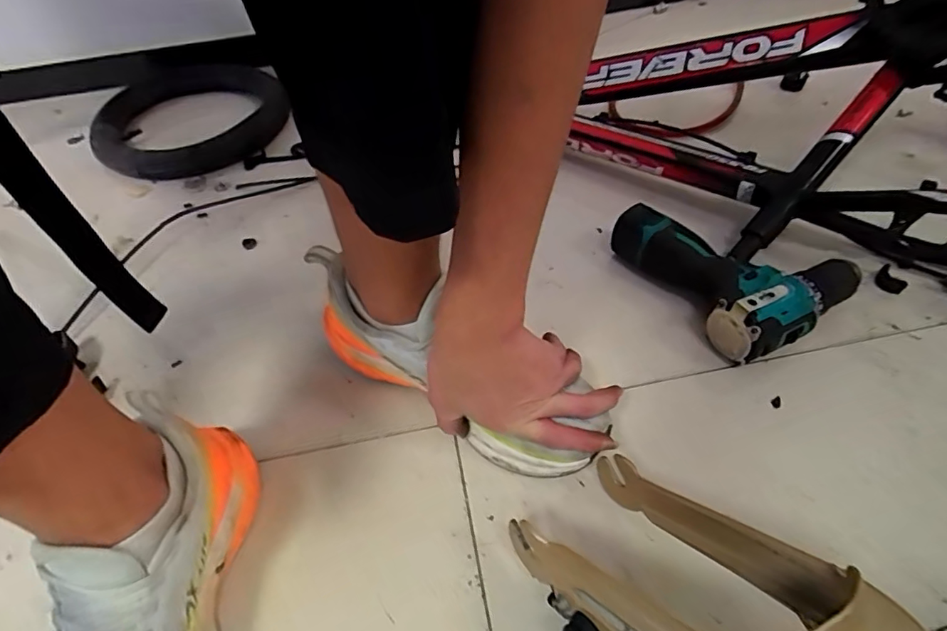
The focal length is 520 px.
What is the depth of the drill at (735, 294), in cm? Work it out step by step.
Opposite edges: (613, 229), (852, 296)
True size ≈ 24.7 cm
Size in pixels = √((852 − 613)² + (296 − 229)²) = 248 px
Distance from the camera = focal length × true size ÷ size in pixels = 520 × 24.7 ÷ 248 = 51.8 cm
